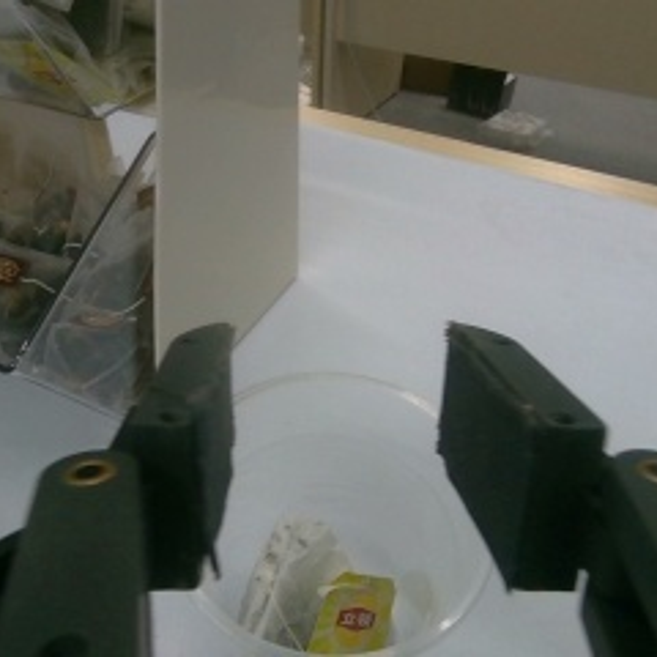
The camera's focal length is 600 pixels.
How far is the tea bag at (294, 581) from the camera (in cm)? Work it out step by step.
Physical size ≈ 1.9 cm
Endpoints: (259, 564), (322, 596)
Size in pixels = √((322 - 259)² + (596 - 564)²) = 71 px
Depth = focal length × physical size / size in pixels = 600 × 1.9 / 71 = 16.1 cm
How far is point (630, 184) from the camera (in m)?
0.445
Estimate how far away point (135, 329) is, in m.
0.230
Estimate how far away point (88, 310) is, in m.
0.212
